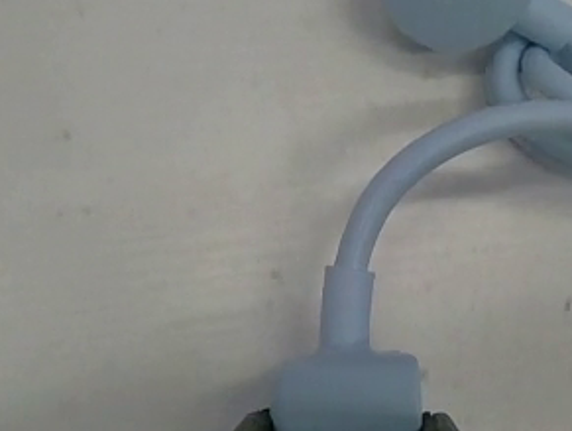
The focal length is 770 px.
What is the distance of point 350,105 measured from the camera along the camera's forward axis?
195 millimetres

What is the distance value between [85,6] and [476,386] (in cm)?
13.0

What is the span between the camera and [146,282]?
0.591ft

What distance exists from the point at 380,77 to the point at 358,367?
0.087 m

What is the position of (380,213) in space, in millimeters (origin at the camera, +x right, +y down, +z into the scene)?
(20, 0, 160)

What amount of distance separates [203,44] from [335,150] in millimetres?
40

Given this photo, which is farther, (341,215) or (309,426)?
(341,215)

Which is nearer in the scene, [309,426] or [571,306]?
[309,426]

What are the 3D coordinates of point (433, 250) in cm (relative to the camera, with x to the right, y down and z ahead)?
(3.7, 0.9, 19.0)

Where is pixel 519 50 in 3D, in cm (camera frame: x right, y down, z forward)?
(6.0, -4.2, 19.5)

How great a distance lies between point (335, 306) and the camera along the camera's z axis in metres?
0.153

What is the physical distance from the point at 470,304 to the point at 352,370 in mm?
62

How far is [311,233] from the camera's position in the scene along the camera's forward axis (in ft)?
0.614

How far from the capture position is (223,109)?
0.625 feet

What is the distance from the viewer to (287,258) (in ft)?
0.608

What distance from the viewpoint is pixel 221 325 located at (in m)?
0.180

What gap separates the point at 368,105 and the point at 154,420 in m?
0.092

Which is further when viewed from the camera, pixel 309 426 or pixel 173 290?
pixel 173 290

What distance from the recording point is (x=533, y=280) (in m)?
0.192

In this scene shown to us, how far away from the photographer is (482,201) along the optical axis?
0.195 meters

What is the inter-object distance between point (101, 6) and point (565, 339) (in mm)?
140
